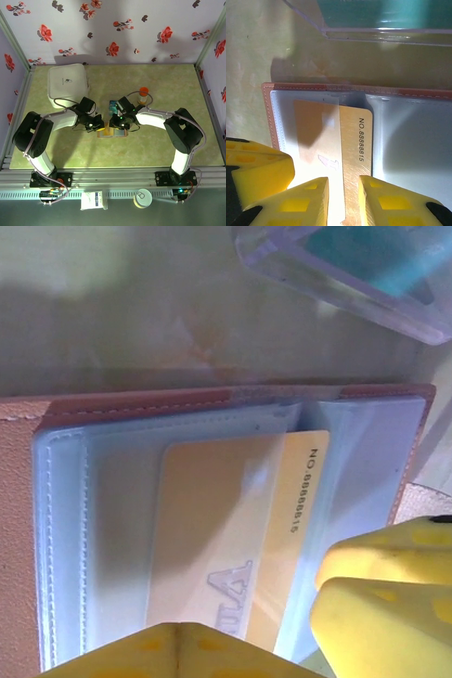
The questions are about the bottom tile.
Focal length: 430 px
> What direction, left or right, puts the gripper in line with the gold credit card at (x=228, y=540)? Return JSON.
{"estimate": "right"}
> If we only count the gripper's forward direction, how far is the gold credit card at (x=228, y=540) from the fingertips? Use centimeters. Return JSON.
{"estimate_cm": 1.9}
